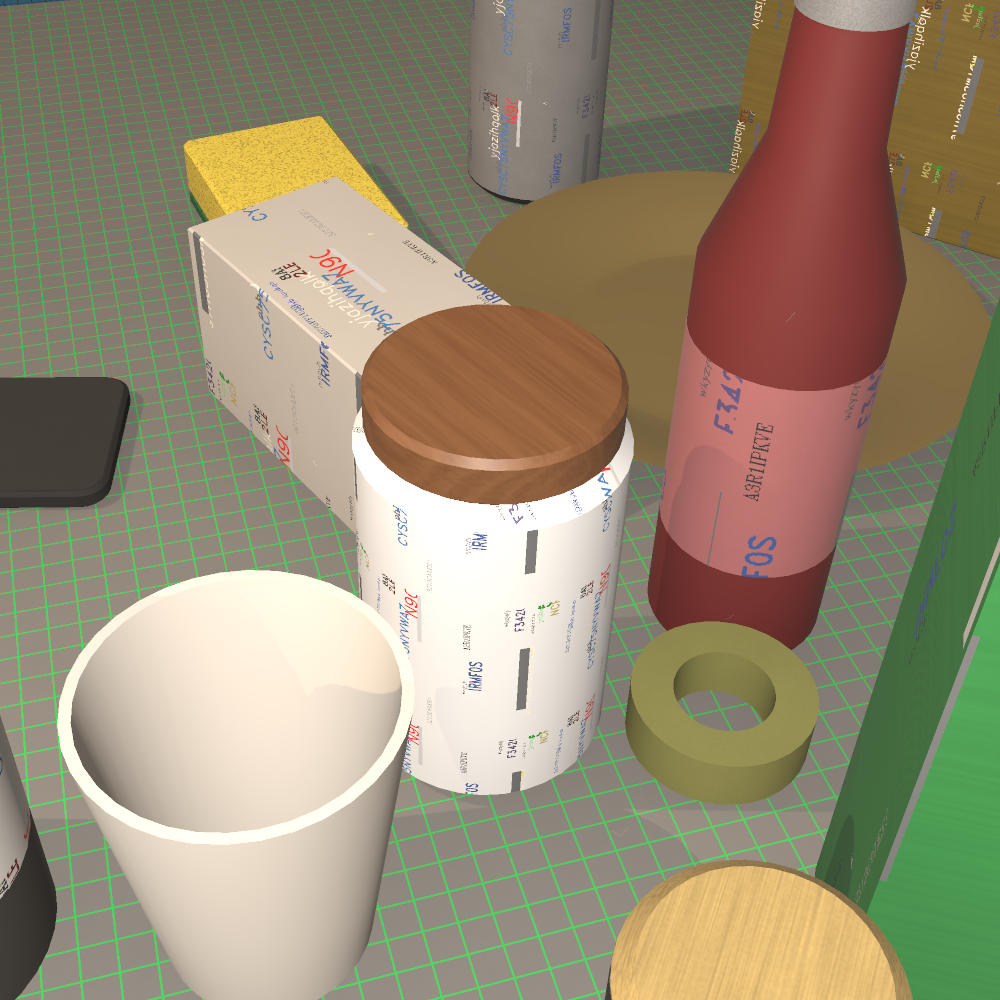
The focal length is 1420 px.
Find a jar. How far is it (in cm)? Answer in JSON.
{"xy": [494, 534], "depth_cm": 35.4}
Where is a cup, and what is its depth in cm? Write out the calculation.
Location: (246, 751)
Opposite edges: (184, 982), (261, 570)
Apparent size = √((261 − 184)² + (982 − 570)²) = 419 px
Real size ≈ 11.3 cm
Depth = focal length × real size / apparent size = 1420 × 11.3 / 419 = 38.3 cm
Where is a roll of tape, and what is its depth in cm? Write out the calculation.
Location: (708, 751)
Opposite edges: (629, 690), (811, 735)
Apparent size = √((811 − 629)² + (735 − 690)²) = 187 px
Real size ≈ 5.7 cm
Depth = focal length × real size / apparent size = 1420 × 5.7 / 187 = 43.3 cm
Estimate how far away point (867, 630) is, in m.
0.491
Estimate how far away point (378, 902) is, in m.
0.406
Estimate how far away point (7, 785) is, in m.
0.352
